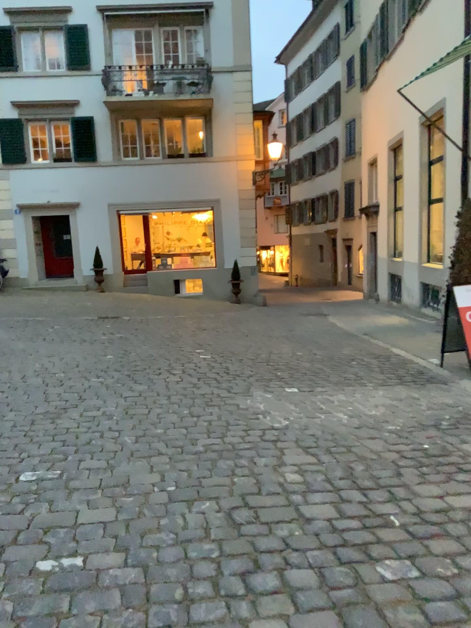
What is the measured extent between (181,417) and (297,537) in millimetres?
1891

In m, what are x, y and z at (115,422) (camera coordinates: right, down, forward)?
(-0.91, 0.87, 3.94)

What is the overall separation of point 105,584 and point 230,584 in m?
0.49

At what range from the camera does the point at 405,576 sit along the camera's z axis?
2070 millimetres

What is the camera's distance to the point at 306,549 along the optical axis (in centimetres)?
225

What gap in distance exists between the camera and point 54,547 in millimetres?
2270

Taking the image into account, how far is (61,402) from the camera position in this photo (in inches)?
173

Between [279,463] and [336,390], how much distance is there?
6.31 ft

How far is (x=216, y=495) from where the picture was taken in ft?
9.02

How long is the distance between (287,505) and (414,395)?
2613 millimetres

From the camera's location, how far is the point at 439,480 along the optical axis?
2992 millimetres

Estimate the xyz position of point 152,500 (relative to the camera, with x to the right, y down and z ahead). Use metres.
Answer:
(-0.43, 1.01, 2.70)

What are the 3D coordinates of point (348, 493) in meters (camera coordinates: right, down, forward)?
(0.62, 1.01, 2.81)

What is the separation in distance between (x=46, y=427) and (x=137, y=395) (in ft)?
3.32

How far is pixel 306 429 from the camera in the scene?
385cm

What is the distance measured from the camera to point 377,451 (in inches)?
135

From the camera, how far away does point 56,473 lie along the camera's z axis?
3037 millimetres
